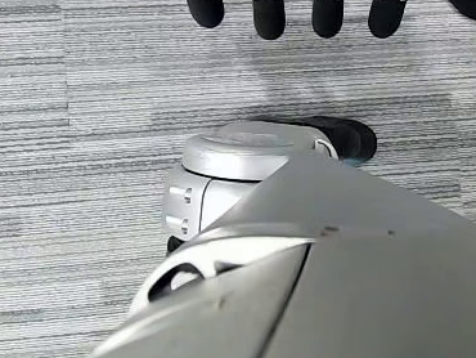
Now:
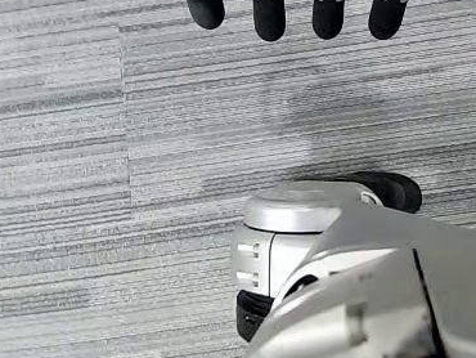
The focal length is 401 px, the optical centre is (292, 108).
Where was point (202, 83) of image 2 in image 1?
[155, 7]
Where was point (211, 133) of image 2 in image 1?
[163, 63]
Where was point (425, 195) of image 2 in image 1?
[380, 143]
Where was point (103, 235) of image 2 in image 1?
[37, 163]
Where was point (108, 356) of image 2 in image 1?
[43, 284]
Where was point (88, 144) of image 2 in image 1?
[19, 64]
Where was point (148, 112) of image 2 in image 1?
[90, 34]
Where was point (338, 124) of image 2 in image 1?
[302, 66]
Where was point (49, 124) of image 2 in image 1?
out of view
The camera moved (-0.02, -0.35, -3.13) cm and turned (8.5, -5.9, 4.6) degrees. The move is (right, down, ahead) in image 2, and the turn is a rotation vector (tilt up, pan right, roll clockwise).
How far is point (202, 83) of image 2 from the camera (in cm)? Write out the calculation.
Match in image 1: (155, 7)
Lens distortion: small
Without the rotation = (155, 7) rotated by (-8.5, 5.9, -4.6) degrees = (197, 79)
Parallax in x = 197 − 202 = -5 px, too small to triangulate
Depth ≈ 61.0 cm
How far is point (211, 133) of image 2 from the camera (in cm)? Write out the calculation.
Match in image 1: (163, 63)
Lens distortion: small
Without the rotation = (163, 63) rotated by (-8.5, 5.9, -4.6) degrees = (207, 132)
Parallax in x = 207 − 211 = -4 px, too small to triangulate
Depth ≈ 59.5 cm
